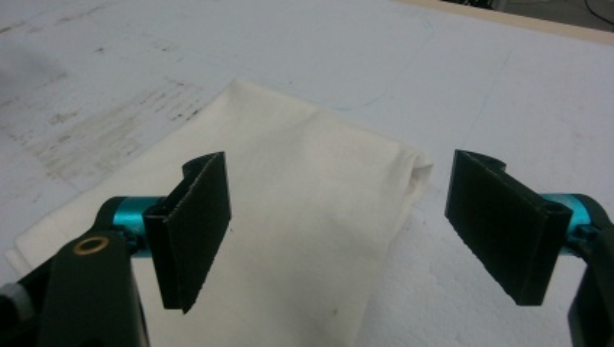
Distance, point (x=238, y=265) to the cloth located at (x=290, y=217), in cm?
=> about 3.9 cm
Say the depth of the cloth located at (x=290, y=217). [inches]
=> about 7.2 in
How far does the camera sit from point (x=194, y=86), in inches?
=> about 11.0 in
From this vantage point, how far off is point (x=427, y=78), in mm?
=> about 265 mm
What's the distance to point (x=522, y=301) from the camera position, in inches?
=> about 2.9 in
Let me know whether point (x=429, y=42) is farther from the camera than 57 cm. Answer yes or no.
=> no
